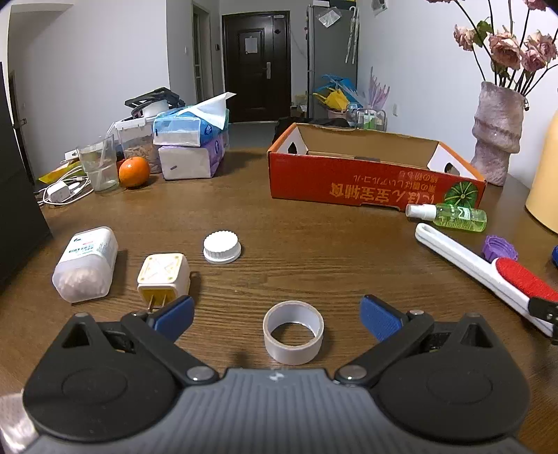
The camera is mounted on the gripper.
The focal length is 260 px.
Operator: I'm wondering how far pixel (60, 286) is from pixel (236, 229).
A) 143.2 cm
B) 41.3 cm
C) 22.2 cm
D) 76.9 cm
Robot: C) 22.2 cm
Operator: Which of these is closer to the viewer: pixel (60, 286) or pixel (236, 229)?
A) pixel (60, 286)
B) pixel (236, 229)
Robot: A) pixel (60, 286)
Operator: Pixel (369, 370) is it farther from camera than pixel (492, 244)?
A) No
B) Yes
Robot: A) No
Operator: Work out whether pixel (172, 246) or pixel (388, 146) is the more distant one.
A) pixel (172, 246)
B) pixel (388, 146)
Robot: B) pixel (388, 146)
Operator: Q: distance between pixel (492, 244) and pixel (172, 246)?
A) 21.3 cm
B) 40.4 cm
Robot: B) 40.4 cm
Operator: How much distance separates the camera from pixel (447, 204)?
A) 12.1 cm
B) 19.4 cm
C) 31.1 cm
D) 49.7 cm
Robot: C) 31.1 cm
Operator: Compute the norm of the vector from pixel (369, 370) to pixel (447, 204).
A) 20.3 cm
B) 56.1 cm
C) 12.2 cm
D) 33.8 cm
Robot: D) 33.8 cm
